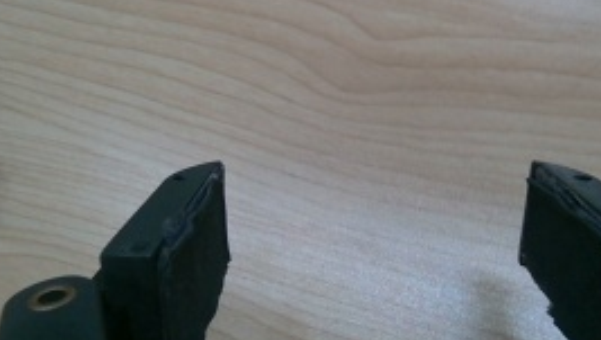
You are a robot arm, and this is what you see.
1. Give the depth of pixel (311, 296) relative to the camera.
13.2 cm
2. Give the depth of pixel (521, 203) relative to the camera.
13.4 cm
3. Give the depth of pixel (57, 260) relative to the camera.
15.0 cm
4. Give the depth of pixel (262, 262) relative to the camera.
13.9 cm
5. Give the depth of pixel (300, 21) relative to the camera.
18.2 cm
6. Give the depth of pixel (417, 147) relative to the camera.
14.8 cm
